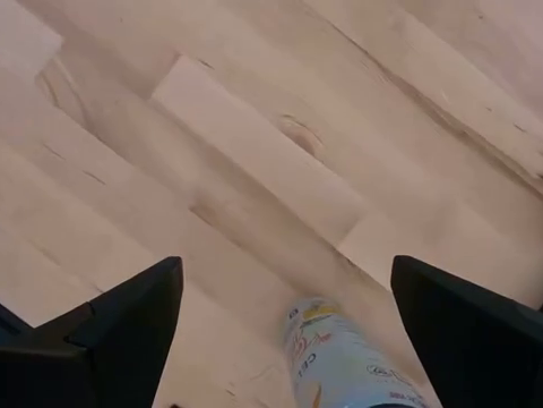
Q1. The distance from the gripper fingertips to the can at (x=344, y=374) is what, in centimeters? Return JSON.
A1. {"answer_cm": 8.0}

